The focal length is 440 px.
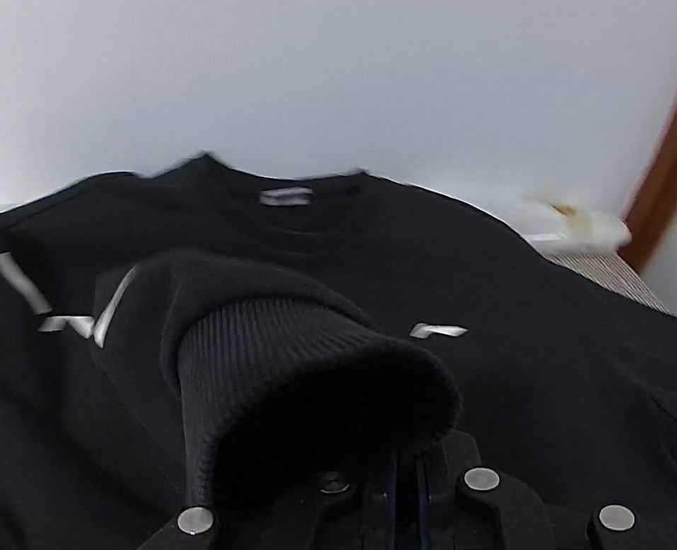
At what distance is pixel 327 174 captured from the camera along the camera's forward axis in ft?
1.424

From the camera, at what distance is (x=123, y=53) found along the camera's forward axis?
1.019 feet

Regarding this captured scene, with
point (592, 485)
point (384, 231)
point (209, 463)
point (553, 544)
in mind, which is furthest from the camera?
point (384, 231)

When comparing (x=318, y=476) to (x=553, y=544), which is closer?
(x=553, y=544)

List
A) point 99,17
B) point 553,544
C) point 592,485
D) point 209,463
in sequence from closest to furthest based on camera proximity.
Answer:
1. point 553,544
2. point 209,463
3. point 592,485
4. point 99,17

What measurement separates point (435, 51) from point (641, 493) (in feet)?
1.418

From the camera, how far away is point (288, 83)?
1.220ft

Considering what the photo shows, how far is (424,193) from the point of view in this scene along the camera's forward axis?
459 millimetres

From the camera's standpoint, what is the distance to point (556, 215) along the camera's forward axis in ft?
1.710

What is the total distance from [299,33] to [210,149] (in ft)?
0.434

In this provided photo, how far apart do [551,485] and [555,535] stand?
0.764 ft

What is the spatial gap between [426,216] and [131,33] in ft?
1.109

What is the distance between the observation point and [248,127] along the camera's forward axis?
38.5cm

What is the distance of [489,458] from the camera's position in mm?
263

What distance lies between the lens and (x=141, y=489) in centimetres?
21.4

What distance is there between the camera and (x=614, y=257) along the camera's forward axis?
1.797 ft

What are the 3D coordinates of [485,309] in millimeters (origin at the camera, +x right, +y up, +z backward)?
(135, -32, -386)

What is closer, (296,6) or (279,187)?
(296,6)

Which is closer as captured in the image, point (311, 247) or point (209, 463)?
point (209, 463)

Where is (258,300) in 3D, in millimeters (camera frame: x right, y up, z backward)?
(-17, -5, -94)

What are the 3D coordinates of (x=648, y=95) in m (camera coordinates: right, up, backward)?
(0.446, 0.272, -0.483)

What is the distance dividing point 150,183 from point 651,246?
740 millimetres

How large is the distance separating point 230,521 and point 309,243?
0.336m
